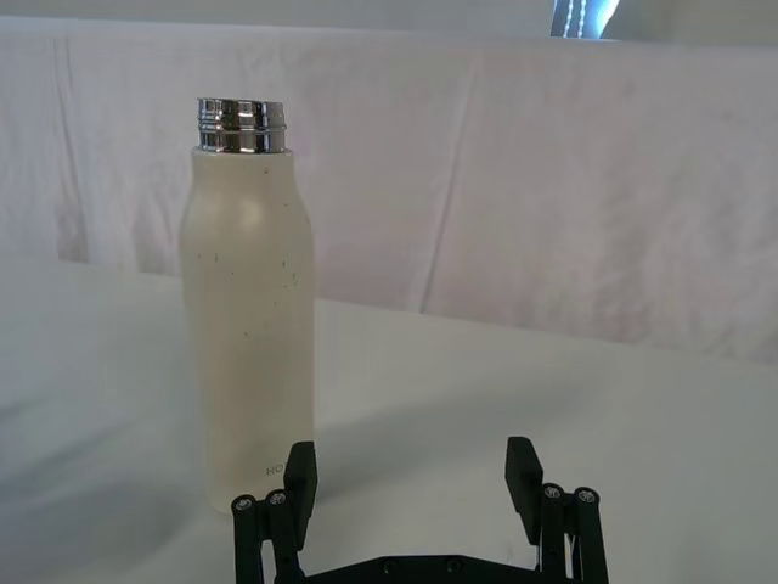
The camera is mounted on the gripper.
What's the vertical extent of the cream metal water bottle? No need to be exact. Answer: 22 cm.
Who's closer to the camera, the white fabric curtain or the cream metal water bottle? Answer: The cream metal water bottle.
